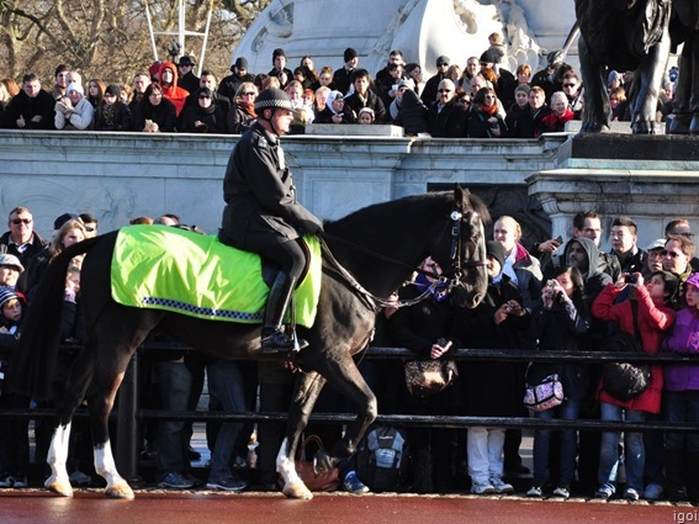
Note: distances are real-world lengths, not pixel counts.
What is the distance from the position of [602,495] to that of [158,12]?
4492cm

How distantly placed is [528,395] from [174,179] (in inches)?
391

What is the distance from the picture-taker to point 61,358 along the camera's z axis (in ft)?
42.8

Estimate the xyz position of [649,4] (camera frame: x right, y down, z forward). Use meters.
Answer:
(2.58, -2.22, 15.57)

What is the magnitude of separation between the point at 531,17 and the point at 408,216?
17.3 metres

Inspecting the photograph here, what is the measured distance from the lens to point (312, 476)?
12635 mm

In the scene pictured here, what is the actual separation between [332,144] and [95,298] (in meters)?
9.09

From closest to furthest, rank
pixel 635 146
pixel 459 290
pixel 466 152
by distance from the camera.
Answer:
pixel 459 290 → pixel 635 146 → pixel 466 152

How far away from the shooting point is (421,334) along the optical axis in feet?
42.2

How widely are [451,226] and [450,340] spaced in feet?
3.11

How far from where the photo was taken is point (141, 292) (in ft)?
39.1

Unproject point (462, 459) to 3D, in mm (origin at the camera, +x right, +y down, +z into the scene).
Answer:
(830, 1443, 13260)

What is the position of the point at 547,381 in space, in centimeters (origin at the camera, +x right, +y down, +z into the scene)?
(139, 84, 1270)

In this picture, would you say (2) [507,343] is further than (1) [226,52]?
No

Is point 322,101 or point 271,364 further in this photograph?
point 322,101

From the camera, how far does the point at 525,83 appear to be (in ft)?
73.3

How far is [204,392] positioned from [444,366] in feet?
15.2

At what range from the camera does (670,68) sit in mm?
24061

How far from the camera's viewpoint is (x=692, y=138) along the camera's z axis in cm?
1596

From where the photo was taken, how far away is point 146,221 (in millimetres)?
14083

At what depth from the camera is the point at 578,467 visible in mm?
12972

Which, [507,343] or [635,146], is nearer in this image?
[507,343]

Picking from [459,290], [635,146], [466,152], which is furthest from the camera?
[466,152]
